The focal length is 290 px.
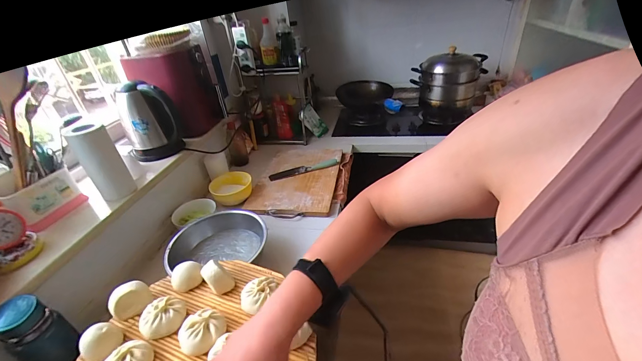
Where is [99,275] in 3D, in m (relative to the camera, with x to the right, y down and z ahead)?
(-0.625, 0.267, 0.815)

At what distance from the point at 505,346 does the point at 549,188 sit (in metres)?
0.112

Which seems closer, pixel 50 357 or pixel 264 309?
pixel 264 309

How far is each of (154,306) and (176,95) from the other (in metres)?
0.877

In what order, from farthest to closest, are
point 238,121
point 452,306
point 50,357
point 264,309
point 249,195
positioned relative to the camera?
point 452,306, point 238,121, point 249,195, point 50,357, point 264,309

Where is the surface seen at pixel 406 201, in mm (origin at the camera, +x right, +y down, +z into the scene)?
(98, 24, 331)

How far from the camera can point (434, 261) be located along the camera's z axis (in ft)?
4.901

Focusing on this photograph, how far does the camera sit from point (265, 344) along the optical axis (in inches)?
13.04

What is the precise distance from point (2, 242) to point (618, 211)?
0.906 meters

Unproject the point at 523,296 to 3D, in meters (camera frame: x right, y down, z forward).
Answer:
(0.135, 0.077, 0.193)

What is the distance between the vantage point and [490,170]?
23.1cm

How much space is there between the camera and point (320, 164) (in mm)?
1155

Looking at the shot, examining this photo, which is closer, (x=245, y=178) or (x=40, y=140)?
(x=40, y=140)

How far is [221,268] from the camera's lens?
22.26 inches

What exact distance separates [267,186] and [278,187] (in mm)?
45

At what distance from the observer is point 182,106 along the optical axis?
117.8 centimetres

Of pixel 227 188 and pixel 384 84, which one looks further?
pixel 384 84

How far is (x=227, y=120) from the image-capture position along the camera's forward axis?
1241 millimetres

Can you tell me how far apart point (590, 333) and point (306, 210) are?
82.6cm

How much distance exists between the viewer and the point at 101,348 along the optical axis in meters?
0.485

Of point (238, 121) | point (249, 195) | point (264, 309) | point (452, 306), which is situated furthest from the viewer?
point (452, 306)

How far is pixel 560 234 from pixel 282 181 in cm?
98.5

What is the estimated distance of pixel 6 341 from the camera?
0.499m
